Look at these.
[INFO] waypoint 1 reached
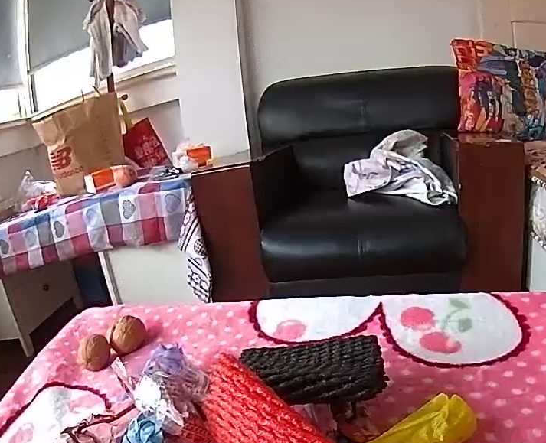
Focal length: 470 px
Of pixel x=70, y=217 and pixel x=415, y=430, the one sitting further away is pixel x=70, y=217.
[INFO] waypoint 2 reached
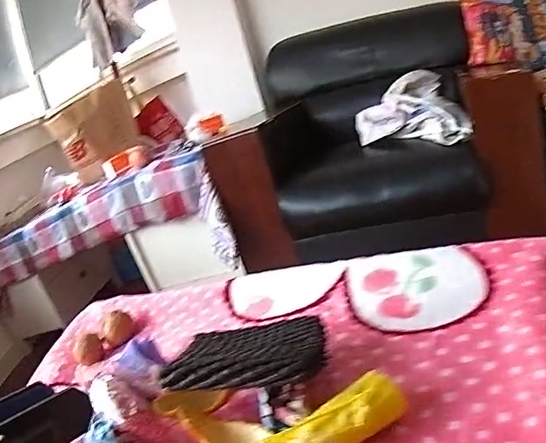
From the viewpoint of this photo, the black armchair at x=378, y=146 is 135 centimetres away.
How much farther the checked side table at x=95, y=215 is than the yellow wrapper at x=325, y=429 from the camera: 131 centimetres.
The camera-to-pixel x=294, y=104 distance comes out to 163 centimetres.
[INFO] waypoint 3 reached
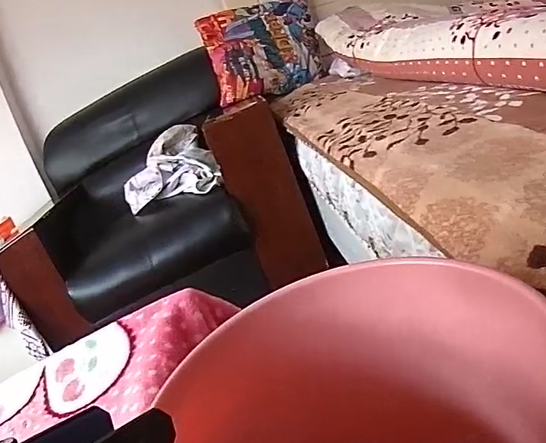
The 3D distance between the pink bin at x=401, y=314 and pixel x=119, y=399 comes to 22 centimetres.
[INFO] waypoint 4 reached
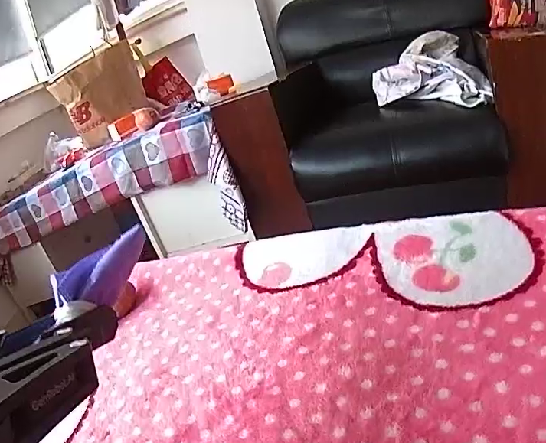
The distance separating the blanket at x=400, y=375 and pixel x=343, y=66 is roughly 145 centimetres.
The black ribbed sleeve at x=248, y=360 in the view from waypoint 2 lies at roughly 26 centimetres from the camera.
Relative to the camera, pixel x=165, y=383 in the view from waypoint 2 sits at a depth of 27 centimetres.
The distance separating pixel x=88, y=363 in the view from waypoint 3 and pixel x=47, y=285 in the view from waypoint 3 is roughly 99 centimetres.
